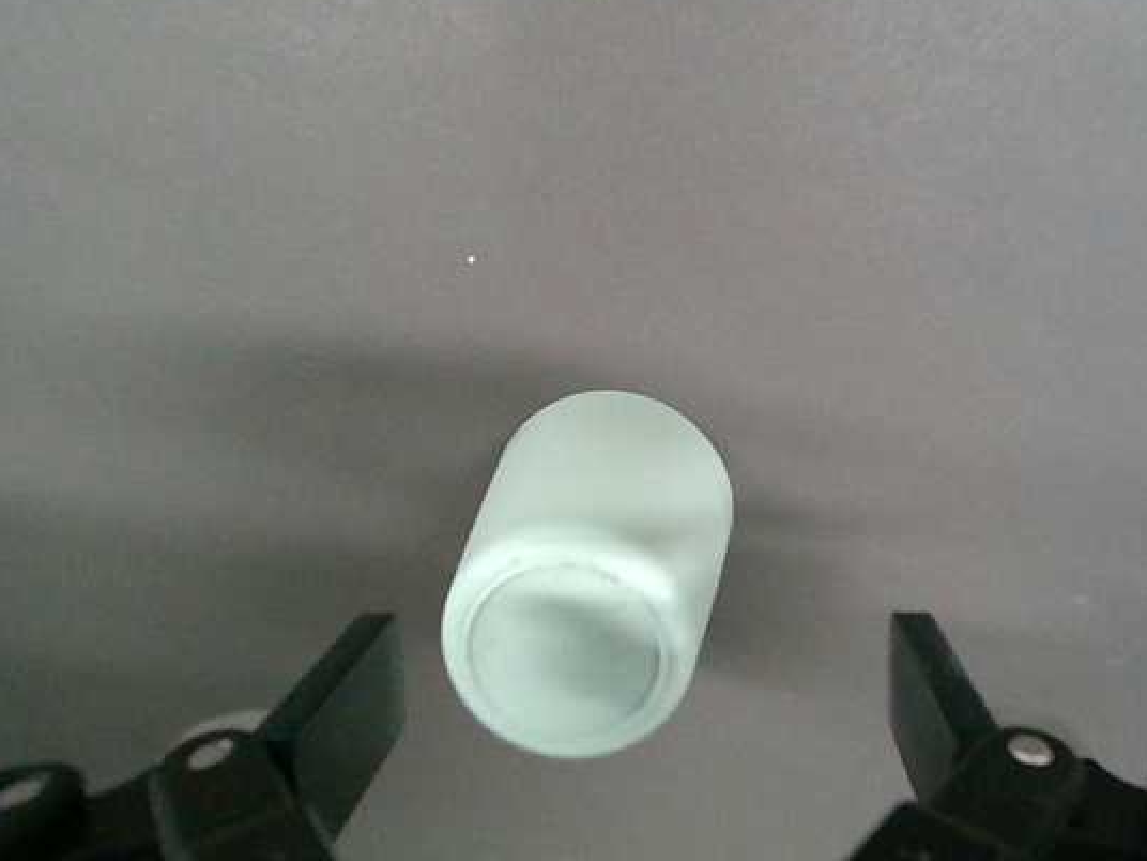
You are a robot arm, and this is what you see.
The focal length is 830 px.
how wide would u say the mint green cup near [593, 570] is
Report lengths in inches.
2.2

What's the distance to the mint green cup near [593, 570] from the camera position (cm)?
16.2

